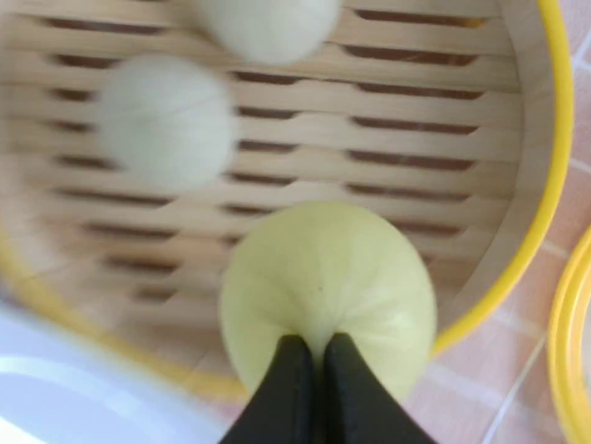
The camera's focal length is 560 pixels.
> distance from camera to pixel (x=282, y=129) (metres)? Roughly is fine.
Around 0.22 m
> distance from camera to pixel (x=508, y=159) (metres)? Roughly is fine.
Around 0.21 m
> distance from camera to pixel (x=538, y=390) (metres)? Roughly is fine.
Around 0.26 m
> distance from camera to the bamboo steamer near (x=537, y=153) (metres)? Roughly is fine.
Around 0.21 m
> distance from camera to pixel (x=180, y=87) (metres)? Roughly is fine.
Around 0.22 m
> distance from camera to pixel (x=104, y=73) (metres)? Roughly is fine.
Around 0.22 m
